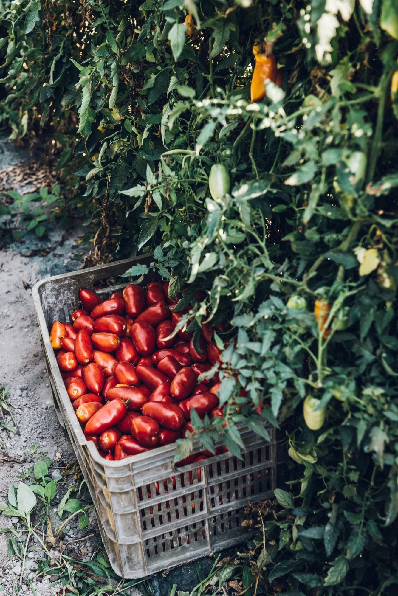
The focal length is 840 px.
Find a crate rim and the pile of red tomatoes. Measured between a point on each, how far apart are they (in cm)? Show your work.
Crate rim: at (67, 401), depth ≈ 146.7 cm
Pile of red tomatoes: at (134, 370), depth ≈ 156.0 cm
Offset in the image plane ≈ 11.9 cm
Depth offset = 156.0 - 146.7 = 9.3 cm
Straight-line distance = sqrt(offset in the image plane^2 + depth offset^2) = sqrt(11.9^2 + 9.3^2) = 15.1 cm
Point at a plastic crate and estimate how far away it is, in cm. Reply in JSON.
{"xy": [151, 481], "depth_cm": 133.0}
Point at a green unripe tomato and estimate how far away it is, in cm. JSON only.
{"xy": [218, 180], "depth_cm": 125.3}
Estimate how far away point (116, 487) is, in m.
1.32
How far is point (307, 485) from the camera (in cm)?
133.2
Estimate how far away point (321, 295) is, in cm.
116.0
